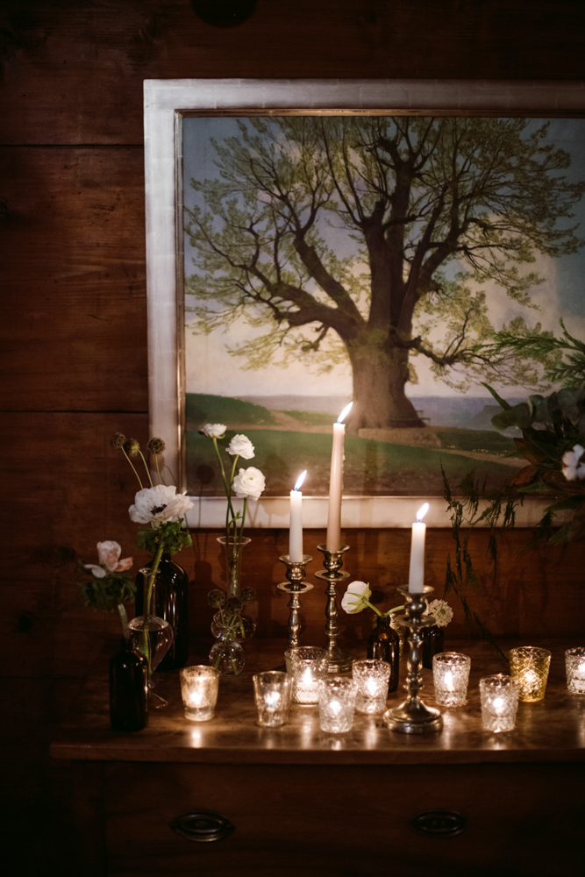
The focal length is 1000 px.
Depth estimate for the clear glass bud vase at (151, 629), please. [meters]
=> 1.16
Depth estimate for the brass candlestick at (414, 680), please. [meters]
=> 1.11
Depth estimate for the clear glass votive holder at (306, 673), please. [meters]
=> 1.16
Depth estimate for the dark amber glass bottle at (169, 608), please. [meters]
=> 1.23
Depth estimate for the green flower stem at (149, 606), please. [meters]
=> 1.18
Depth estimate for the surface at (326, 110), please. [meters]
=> 1.29
